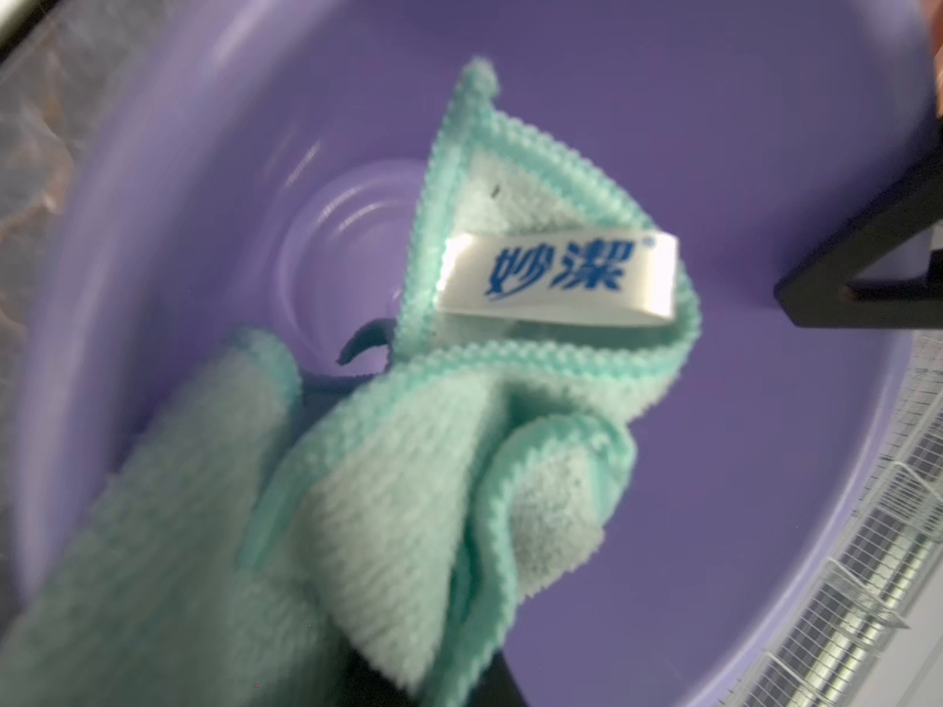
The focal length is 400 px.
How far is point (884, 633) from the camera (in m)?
0.471
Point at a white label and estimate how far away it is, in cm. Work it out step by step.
Pixel: (594, 276)
Opposite edges: (441, 272), (675, 279)
Size in the image = sqrt((675 - 441)^2 + (279 - 272)^2) = 234 px
True size: about 3.4 cm
Depth = focal length * true size / size in the image = 400 * 3.4 / 234 = 5.8 cm
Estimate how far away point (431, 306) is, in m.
0.064
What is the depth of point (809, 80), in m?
0.076
